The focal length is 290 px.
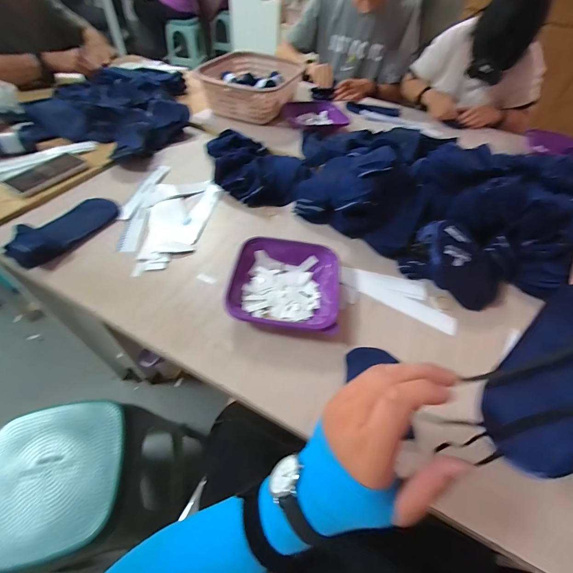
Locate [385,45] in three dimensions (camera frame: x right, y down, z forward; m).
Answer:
(0.410, -0.997, 1.187)

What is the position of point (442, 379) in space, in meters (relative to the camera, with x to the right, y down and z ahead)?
(0.123, 0.074, 0.227)

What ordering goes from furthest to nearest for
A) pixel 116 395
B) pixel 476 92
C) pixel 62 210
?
pixel 116 395 > pixel 476 92 > pixel 62 210

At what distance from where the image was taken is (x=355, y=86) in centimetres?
112.0

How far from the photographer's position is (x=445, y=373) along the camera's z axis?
0.230m

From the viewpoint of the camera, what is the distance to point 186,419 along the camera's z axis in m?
1.213

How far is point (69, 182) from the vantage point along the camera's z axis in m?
0.679

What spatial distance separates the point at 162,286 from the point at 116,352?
0.996m

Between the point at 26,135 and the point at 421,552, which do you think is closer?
the point at 421,552

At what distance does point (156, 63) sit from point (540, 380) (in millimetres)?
1629

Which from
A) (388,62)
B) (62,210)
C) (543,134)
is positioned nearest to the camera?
(62,210)

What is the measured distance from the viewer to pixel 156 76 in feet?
3.259

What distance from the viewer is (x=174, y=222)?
0.632 m

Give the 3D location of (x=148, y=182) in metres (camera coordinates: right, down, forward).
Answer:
(-0.331, -0.250, 0.688)

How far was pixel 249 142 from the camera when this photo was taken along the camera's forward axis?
0.761 metres

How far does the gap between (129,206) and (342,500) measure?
66.4 cm

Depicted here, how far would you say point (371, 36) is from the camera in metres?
1.183

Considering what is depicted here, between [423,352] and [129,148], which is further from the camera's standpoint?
[129,148]

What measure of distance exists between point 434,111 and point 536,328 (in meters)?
1.089

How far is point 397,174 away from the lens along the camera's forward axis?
0.601 m

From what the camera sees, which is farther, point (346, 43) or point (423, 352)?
point (346, 43)

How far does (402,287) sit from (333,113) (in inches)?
28.64

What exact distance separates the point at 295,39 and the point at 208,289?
4.360 ft
